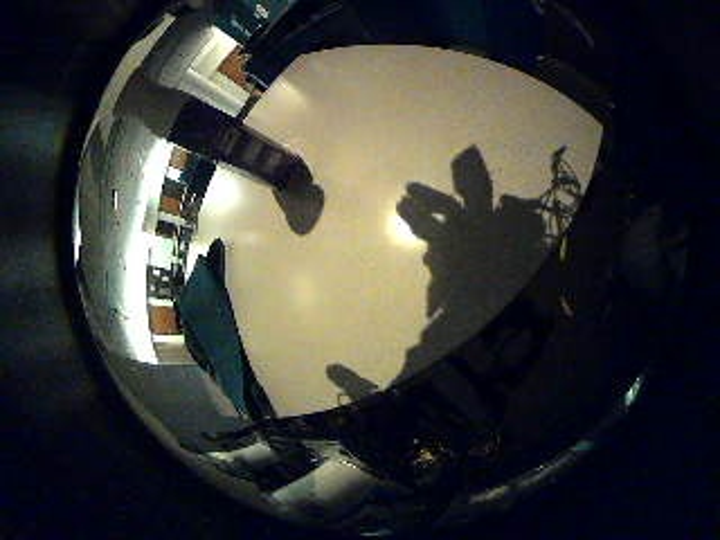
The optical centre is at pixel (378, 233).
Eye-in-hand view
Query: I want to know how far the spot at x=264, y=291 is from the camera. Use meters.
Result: 0.171 meters
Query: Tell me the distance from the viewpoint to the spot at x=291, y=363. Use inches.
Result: 5.3 inches
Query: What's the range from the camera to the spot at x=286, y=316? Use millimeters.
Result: 147 millimeters
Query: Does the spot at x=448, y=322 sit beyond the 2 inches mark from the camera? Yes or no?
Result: yes
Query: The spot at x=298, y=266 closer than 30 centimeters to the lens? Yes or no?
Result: yes
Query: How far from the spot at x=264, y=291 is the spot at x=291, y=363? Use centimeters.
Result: 8.9 centimeters
